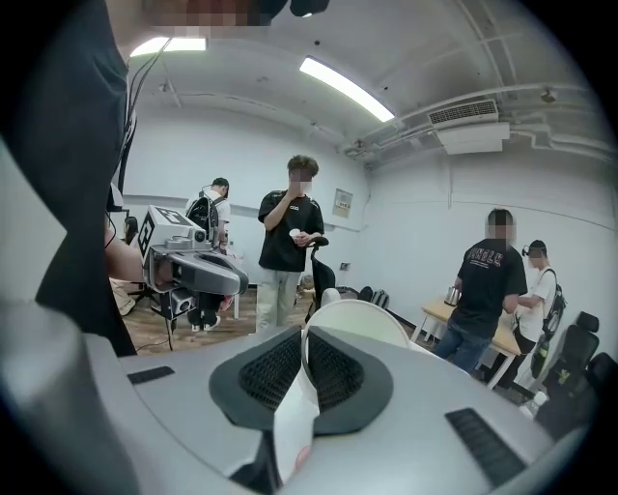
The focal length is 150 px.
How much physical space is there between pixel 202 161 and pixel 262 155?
967 mm

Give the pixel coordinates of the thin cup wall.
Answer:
(357, 324)

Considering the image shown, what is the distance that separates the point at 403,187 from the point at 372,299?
230.1cm

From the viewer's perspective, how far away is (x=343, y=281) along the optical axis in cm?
352.1

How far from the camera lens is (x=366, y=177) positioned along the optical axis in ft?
10.224

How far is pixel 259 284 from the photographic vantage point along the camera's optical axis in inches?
44.89

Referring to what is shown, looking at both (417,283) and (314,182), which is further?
(314,182)

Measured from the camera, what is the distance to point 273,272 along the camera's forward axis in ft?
3.705

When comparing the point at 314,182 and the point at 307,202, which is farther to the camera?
the point at 314,182

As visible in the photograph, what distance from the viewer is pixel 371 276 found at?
9.853 feet

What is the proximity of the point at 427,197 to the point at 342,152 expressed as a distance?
187.4 cm

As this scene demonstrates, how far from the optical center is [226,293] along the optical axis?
14.4cm

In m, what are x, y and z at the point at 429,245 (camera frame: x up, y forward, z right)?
(0.127, 1.981, 1.992)

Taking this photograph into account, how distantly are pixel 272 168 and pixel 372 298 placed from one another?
120.04 inches

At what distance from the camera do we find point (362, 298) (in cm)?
278.4

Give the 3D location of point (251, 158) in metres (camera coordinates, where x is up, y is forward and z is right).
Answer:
(1.546, 2.059, -0.907)

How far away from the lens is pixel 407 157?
2241 millimetres

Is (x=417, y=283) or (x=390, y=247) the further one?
(x=390, y=247)
